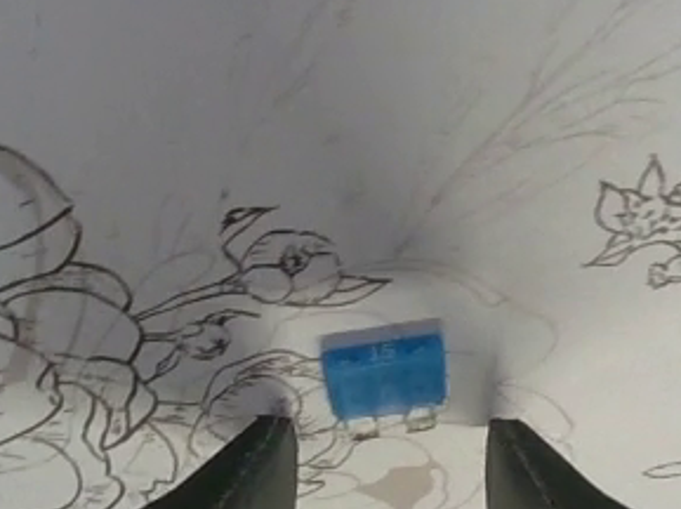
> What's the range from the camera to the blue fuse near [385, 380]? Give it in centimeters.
about 14.4 centimeters
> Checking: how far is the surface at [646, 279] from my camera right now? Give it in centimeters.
about 14.0 centimeters
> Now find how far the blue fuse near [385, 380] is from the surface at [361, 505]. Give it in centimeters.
about 3.0 centimeters
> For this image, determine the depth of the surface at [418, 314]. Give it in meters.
about 0.140 meters
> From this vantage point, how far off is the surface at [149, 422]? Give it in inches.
about 5.8 inches
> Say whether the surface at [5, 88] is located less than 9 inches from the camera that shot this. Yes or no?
yes
